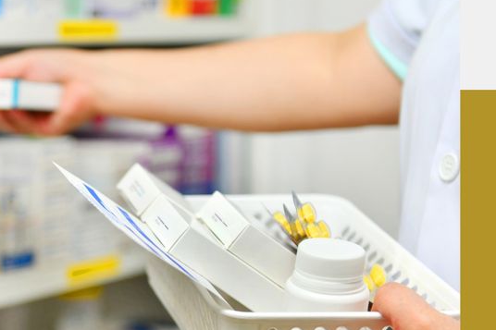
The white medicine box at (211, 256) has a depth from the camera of 115.9 cm.
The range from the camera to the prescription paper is 111.0 cm.
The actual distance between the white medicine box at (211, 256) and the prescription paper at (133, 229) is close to 7.7 cm.
